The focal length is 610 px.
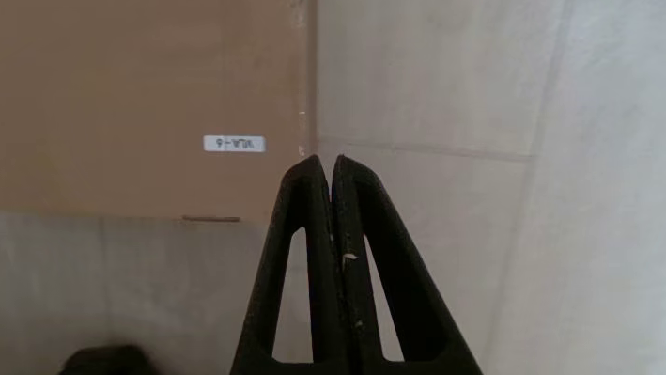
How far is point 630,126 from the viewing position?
0.460 metres

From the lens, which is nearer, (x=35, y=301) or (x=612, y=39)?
(x=612, y=39)

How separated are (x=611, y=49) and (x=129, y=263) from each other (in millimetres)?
446

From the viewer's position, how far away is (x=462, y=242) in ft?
1.699

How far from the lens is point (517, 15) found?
1.436 ft

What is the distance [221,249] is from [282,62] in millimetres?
244

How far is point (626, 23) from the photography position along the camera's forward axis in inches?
16.93

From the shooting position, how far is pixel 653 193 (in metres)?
0.480

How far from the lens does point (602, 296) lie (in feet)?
1.722

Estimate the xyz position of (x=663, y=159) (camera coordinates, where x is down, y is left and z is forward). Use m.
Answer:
(-0.021, -0.242, 0.468)

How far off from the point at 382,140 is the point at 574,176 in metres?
0.148

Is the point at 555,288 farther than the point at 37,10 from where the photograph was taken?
Yes

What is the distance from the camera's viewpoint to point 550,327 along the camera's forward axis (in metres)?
0.545

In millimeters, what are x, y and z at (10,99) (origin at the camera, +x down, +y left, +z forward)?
(-59, 216, 388)

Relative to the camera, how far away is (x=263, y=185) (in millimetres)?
395

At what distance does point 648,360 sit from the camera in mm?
548

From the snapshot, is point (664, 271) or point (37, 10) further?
point (664, 271)

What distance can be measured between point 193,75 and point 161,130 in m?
0.043

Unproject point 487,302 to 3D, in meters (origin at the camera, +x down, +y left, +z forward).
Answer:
(0.100, -0.133, 0.542)

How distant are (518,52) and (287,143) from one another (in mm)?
185

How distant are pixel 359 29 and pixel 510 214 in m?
0.191
